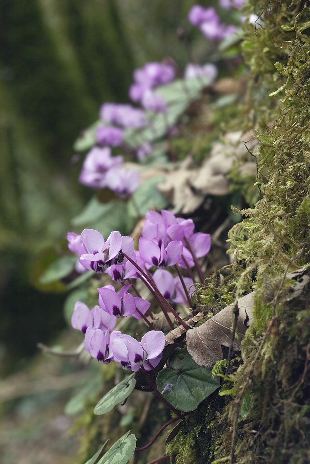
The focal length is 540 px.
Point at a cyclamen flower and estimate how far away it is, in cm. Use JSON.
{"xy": [137, 349], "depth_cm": 24.5}
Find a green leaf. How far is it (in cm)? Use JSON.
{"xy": [186, 381], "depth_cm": 25.5}
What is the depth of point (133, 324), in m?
0.351
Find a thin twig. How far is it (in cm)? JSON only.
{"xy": [232, 337], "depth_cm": 23.5}
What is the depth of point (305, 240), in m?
0.248
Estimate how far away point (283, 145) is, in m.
0.268
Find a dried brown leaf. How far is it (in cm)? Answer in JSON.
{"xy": [219, 332], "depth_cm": 25.0}
